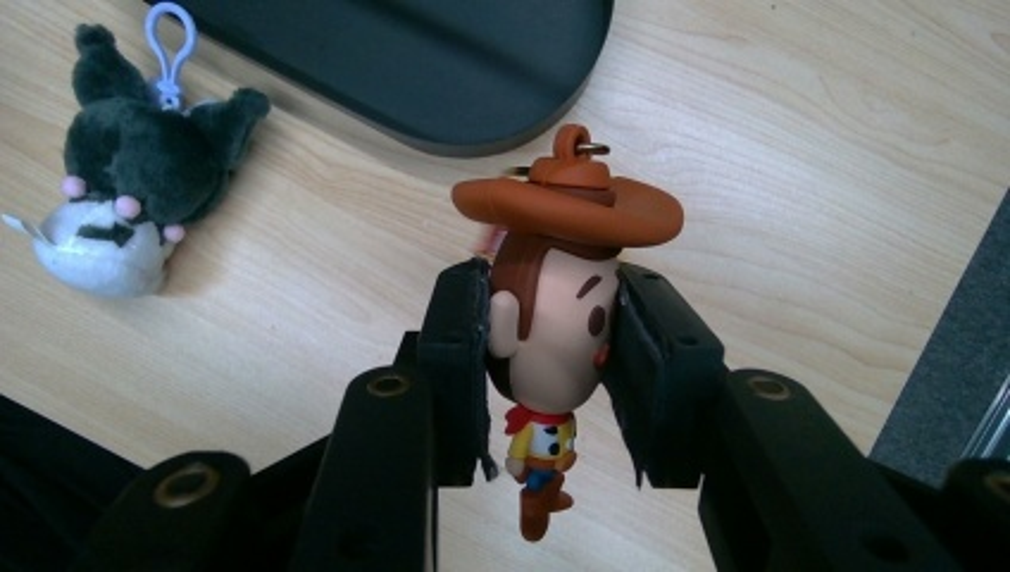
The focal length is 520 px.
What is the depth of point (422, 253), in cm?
28.5
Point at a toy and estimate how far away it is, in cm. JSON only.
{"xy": [153, 156], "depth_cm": 24.2}
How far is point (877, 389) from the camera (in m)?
0.28
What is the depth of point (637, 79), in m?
0.28
